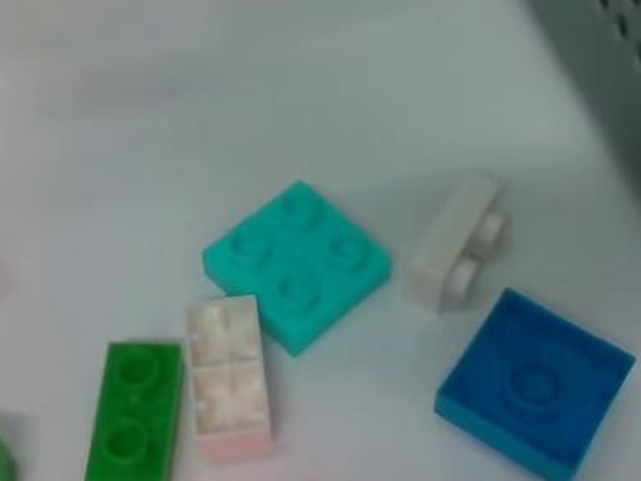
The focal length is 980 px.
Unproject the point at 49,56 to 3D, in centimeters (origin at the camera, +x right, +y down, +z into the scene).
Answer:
(-7.4, -5.0, 27.3)

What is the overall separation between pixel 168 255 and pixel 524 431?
9.3 centimetres

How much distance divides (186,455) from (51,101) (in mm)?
107

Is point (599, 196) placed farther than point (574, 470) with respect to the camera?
Yes

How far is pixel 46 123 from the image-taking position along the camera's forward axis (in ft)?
0.852

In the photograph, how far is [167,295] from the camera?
0.757ft

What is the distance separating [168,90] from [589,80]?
11.0 centimetres

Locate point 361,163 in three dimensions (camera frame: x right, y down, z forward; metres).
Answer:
(0.010, -0.020, 0.253)

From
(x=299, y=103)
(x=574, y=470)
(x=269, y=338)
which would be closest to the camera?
(x=574, y=470)

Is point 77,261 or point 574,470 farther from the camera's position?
point 77,261

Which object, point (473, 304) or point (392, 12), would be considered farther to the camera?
point (392, 12)

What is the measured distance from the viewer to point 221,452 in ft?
0.667

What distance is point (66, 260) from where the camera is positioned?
23.6cm

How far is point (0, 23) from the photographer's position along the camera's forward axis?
28.0cm

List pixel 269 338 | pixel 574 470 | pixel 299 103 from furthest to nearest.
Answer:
pixel 299 103
pixel 269 338
pixel 574 470

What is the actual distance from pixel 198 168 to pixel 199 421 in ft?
0.244

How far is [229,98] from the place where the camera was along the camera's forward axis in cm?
26.5

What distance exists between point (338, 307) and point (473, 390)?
3.6 cm

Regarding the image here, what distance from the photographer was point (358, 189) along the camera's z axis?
0.814 feet

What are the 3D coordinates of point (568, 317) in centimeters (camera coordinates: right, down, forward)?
(5.7, 1.8, 22.7)

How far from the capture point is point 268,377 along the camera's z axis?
8.61 inches

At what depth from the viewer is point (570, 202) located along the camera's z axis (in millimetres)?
245

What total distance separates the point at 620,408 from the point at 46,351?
126mm
